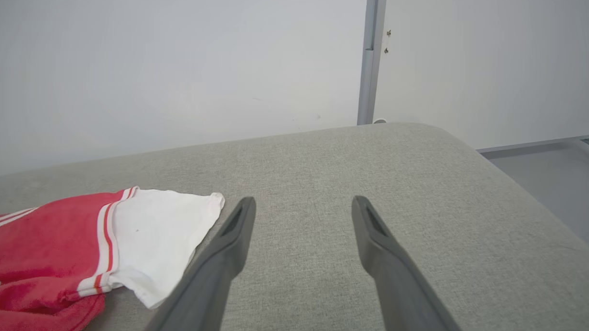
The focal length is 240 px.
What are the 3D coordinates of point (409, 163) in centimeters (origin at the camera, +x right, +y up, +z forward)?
(16.1, 0.3, 33.3)

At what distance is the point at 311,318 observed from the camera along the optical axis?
18.8cm

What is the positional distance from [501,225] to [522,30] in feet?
2.153

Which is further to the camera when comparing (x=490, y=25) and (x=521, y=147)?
(x=521, y=147)

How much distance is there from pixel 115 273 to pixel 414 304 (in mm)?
251

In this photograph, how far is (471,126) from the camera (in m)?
0.739

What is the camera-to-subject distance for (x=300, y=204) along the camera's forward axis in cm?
27.7

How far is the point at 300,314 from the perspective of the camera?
0.625 ft

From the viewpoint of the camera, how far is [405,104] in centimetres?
65.8

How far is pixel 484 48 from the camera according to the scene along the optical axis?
0.596 m

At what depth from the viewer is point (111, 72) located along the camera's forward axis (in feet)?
1.548

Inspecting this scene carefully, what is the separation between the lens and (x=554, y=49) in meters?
0.626

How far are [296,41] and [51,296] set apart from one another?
1.679 ft

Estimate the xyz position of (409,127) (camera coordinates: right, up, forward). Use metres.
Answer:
(0.209, 0.069, 0.430)

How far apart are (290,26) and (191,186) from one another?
0.365 meters

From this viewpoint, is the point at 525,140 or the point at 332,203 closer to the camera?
the point at 332,203

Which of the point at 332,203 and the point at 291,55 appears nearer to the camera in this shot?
the point at 332,203
